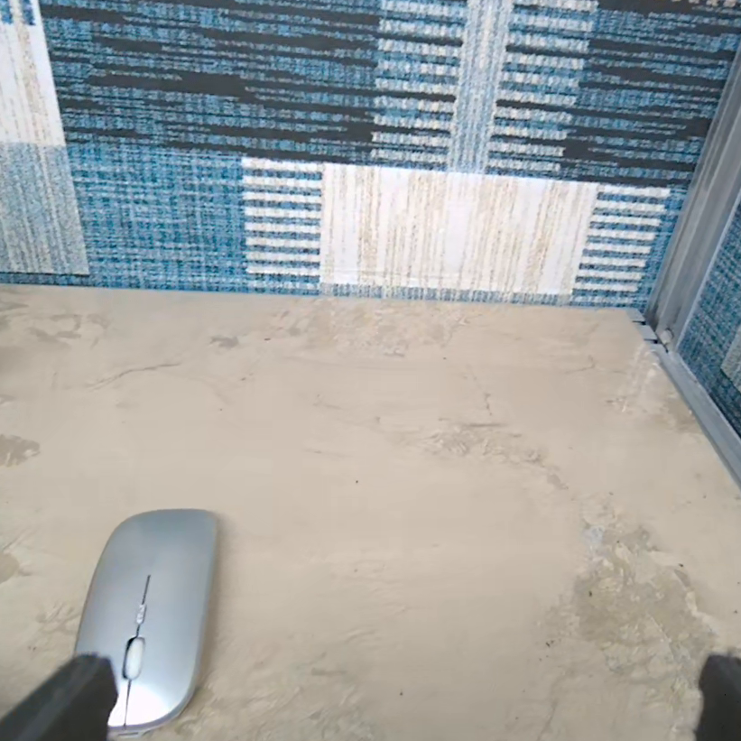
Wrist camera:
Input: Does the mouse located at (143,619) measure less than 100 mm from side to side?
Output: yes
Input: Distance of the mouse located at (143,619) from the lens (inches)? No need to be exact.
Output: 11 in
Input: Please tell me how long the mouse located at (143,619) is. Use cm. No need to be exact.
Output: 11 cm
